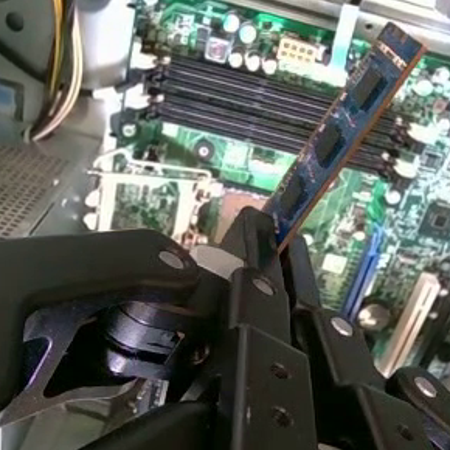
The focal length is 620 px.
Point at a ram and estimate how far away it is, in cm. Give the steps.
Location: (349, 126)
Opposite edges: (276, 222), (408, 35)
Span in the image = sqrt((408 - 276)**2 + (222 - 35)**2) = 229 px
Physical span ~ 5.3 cm
Depth = focal length * physical span / span in the image = 620 * 5.3 / 229 = 14.3 cm
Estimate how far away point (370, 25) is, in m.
0.323
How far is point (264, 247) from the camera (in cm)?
14.5
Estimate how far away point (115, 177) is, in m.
0.333
